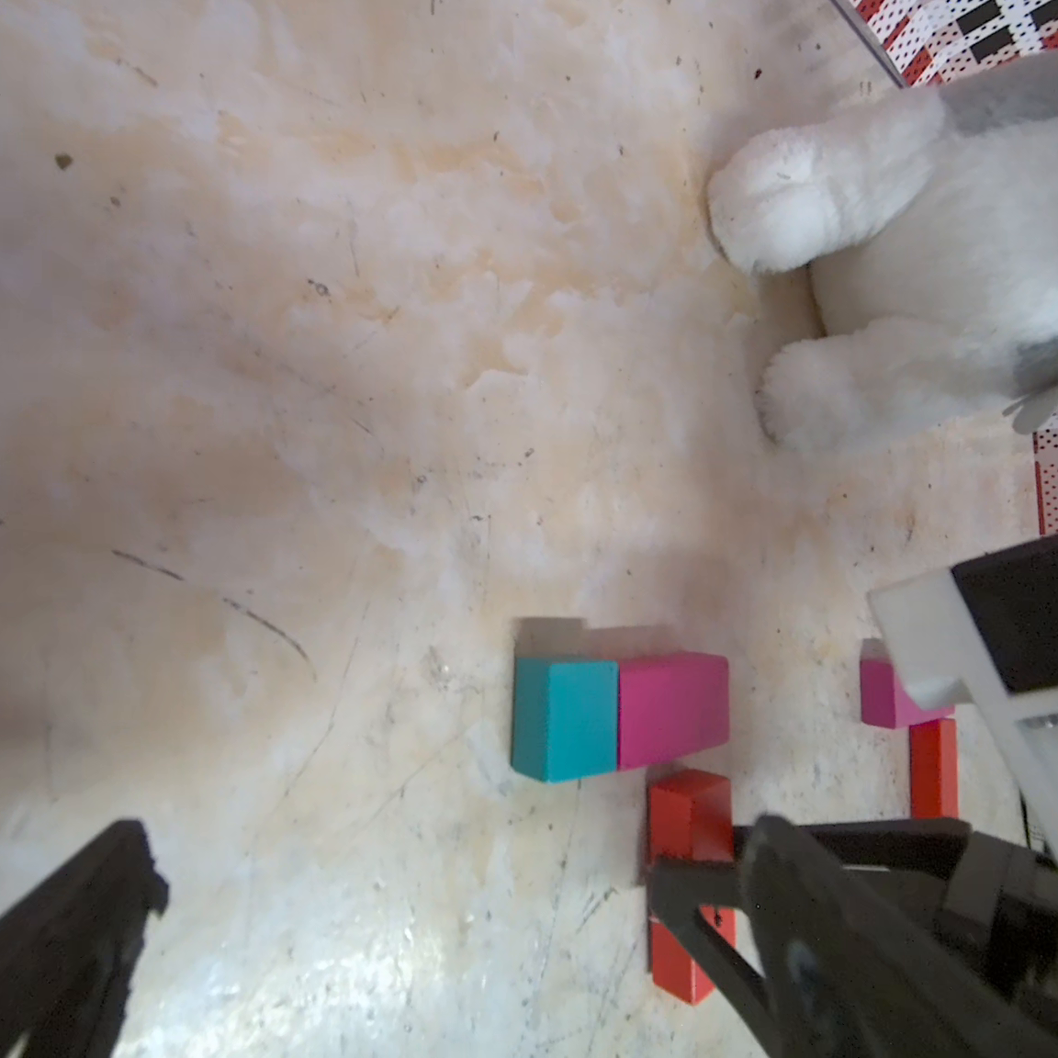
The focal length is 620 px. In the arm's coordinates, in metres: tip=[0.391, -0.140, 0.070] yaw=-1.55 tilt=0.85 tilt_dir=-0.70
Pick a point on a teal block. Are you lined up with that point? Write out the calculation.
Teal block: pixel (566, 692)
Going straight down, the gripper lands at: (293, 770)
Offset right in the picture ≈ 0.072 m
Offset up in the picture ≈ 0.011 m
Picture right, in the arm's axes = (cos(yaw), sin(yaw)) = (cos(-1.55), sin(-1.55)) = (0.021, -1.000)
Picture up, in the arm's axes = (-sin(yaw), cos(yaw)) = (1.000, 0.021)
Move = offset right · picture right + offset up · picture up = 0.072 · (0.021, -1.000) + 0.011 · (1.000, 0.021) = (0.013, -0.072) m
Target = tip + move = (0.391, -0.140) + (0.013, -0.072) = (0.404, -0.212) m
Distance to move = √(0.013² + (-0.072)²) = 0.073 m
Lined up (within 0.02 m)? 0.073 ≥ 0.02, so no
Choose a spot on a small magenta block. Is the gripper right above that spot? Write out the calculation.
Small magenta block: pixel (669, 688)
Going straight down, the gripper lands at: (293, 770)
Offset right in the picture ≈ 0.120 m
Offset up in the picture ≈ 0.008 m
Picture right, in the arm's axes = (cos(yaw), sin(yaw)) = (cos(-1.55), sin(-1.55)) = (0.021, -1.000)
Picture up, in the arm's axes = (-sin(yaw), cos(yaw)) = (1.000, 0.021)
Move = offset right · picture right + offset up · picture up = 0.120 · (0.021, -1.000) + 0.008 · (1.000, 0.021) = (0.011, -0.120) m
Target = tip + move = (0.391, -0.140) + (0.011, -0.120) = (0.402, -0.260) m
Distance to move = √(0.011² + (-0.120)²) = 0.121 m
Lined up (within 0.02 m)? 0.121 ≥ 0.02, so no
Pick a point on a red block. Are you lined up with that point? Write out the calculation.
Red block: pixel (933, 738)
Going straight down, the gripper lands at: (293, 770)
Offset right in the picture ≈ 0.366 m
Offset up in the picture ≈ -0.040 m (measured in the arm's xy plane; from this camera angle, the point appears above the landing spot)
Picture right, in the arm's axes = (cos(yaw), sin(yaw)) = (cos(-1.55), sin(-1.55)) = (0.021, -1.000)
Picture up, in the arm's axes = (-sin(yaw), cos(yaw)) = (1.000, 0.021)
Move = offset right · picture right + offset up · picture up = 0.366 · (0.021, -1.000) + (-0.040) · (1.000, 0.021) = (-0.032, -0.367) m
Target = tip + move = (0.391, -0.140) + (-0.032, -0.367) = (0.359, -0.507) m
Distance to move = √((-0.032)² + (-0.367)²) = 0.368 m
Lined up (within 0.02 m)? 0.368 ≥ 0.02, so no
